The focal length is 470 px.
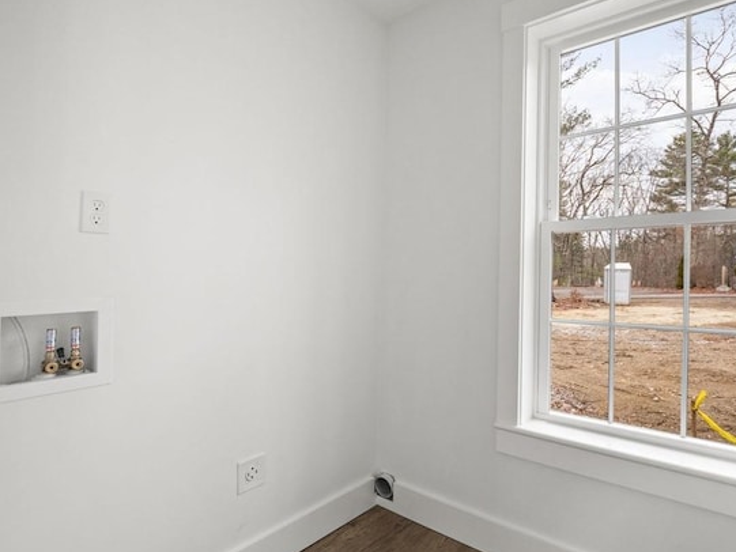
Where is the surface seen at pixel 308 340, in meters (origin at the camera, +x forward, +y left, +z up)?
(2.03, 0.25, -0.28)

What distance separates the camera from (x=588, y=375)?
1.80 m

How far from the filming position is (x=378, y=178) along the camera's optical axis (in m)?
2.33

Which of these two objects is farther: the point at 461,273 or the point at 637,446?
the point at 461,273

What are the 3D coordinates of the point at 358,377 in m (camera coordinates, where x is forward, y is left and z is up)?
(2.26, 0.04, -0.49)

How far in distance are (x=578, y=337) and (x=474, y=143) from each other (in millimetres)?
922

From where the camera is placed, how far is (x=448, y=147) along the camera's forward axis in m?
2.09

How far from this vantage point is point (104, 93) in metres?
1.43

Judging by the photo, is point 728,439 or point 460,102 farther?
point 460,102

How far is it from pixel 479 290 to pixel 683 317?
0.75 metres

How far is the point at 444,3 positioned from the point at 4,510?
2403mm

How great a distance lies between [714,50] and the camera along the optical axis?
156 centimetres

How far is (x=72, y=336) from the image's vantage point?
1.39 m

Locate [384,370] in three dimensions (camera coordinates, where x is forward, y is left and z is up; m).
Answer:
(2.35, -0.09, -0.47)

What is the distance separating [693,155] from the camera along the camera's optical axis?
1588 mm

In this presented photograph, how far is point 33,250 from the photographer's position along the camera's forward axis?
130 centimetres

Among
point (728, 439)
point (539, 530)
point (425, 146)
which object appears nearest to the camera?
point (728, 439)

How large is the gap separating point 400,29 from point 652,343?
1.82 m

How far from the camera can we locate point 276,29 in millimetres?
1878

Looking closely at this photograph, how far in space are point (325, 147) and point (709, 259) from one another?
5.06 feet

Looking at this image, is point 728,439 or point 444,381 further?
point 444,381

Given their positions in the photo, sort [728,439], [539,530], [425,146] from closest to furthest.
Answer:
[728,439] → [539,530] → [425,146]

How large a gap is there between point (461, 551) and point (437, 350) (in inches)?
32.9
